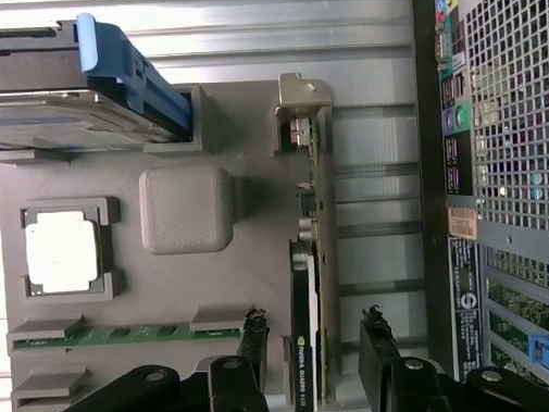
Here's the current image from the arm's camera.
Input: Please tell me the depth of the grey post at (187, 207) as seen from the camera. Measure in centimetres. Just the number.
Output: 14
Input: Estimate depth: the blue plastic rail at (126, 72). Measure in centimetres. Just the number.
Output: 14
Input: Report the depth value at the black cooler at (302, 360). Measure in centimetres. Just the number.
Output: 21
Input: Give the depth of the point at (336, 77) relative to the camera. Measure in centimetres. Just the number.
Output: 28
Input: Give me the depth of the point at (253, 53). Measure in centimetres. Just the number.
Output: 28
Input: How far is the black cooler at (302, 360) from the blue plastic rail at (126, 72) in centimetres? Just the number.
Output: 15
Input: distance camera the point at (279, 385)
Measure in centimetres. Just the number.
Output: 29
